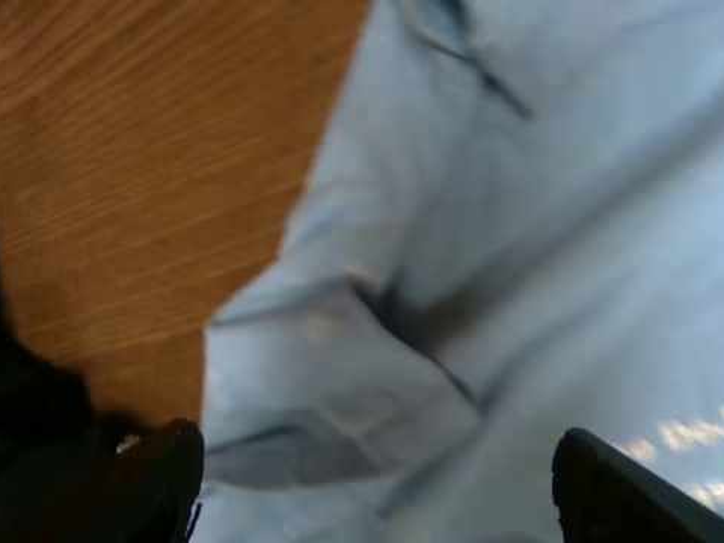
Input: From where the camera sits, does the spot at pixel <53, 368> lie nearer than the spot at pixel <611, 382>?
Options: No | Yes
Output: No
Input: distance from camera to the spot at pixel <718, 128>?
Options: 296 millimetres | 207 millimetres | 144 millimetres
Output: 144 millimetres
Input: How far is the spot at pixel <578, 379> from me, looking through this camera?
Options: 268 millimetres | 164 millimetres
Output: 164 millimetres
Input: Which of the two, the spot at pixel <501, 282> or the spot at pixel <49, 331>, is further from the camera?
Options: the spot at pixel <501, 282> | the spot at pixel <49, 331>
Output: the spot at pixel <49, 331>
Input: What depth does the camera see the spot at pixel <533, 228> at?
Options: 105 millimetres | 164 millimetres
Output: 164 millimetres
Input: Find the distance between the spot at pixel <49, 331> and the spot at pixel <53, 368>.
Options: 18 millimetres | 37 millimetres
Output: 18 millimetres
